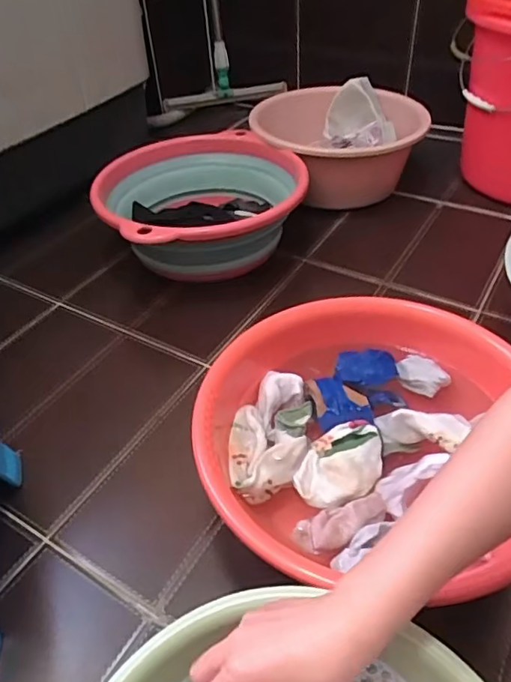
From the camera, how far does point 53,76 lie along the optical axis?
1.09m

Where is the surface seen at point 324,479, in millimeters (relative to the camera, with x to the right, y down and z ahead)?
(69, 138, 531)

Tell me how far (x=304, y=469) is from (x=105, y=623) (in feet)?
1.21

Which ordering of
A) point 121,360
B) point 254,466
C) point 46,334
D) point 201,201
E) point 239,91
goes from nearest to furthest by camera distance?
1. point 254,466
2. point 121,360
3. point 46,334
4. point 201,201
5. point 239,91

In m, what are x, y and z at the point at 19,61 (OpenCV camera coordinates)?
(-0.454, -0.538, 1.022)

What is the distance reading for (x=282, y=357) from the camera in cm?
65.2

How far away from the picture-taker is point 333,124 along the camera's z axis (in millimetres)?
1181

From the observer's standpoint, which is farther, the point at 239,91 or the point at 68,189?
the point at 239,91

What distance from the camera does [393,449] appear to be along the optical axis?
574 mm

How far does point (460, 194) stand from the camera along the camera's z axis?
107.3cm

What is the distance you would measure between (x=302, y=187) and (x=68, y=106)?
2.305 feet

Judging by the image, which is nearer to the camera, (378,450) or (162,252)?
(378,450)

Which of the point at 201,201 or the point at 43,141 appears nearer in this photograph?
the point at 43,141

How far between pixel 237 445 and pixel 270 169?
0.61 metres

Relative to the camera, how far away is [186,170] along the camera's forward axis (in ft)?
3.40

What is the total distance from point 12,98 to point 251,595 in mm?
1147

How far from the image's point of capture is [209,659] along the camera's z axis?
1.177 ft

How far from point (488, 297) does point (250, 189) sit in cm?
48.2

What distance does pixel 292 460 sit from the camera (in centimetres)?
55.7

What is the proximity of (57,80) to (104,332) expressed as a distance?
62.3 centimetres

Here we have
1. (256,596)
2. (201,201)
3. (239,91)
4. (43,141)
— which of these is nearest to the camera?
(256,596)

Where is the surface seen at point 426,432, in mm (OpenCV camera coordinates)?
(188, 101, 583)

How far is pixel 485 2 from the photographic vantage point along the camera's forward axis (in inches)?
33.46
